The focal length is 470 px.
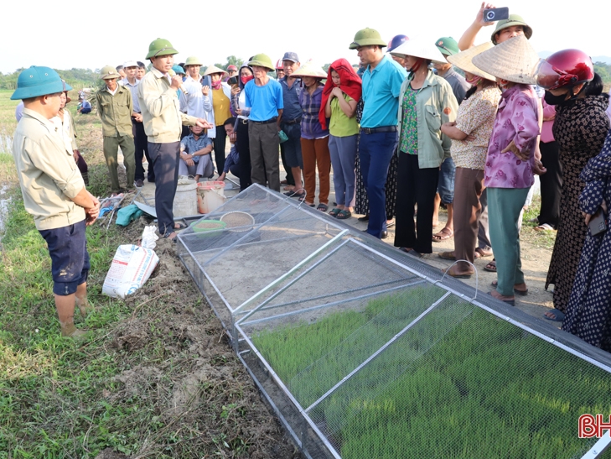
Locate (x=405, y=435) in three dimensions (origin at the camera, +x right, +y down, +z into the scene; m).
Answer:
(0.44, 0.90, 2.05)

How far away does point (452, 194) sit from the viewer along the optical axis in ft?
18.0

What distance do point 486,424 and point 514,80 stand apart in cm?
244

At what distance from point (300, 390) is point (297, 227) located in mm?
1726

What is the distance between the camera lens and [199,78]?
8277 millimetres

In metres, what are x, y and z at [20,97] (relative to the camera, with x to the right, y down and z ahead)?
(-1.96, -0.90, 3.25)

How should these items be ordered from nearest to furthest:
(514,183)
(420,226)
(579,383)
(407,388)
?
(579,383) → (407,388) → (514,183) → (420,226)

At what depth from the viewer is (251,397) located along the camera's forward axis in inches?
114

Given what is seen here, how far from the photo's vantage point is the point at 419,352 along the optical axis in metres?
2.32

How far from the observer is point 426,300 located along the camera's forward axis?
2.51m

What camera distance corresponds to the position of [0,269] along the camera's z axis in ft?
17.8

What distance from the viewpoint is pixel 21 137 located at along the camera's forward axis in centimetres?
328

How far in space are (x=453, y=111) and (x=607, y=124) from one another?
1555mm

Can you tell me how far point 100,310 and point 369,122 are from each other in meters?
3.27

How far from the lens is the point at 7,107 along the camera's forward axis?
27973 millimetres

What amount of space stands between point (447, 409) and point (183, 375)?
5.86ft

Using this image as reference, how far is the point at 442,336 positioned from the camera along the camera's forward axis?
2.32m

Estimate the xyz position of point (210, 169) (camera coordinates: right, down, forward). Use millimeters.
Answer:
(-1596, -1003, 7950)

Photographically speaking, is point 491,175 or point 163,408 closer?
point 163,408

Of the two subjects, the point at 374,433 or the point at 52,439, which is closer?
the point at 374,433

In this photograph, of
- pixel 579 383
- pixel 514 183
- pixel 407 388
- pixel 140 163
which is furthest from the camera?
pixel 140 163

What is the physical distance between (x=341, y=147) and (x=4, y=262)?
4300 millimetres

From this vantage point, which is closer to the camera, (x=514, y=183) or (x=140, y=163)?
(x=514, y=183)
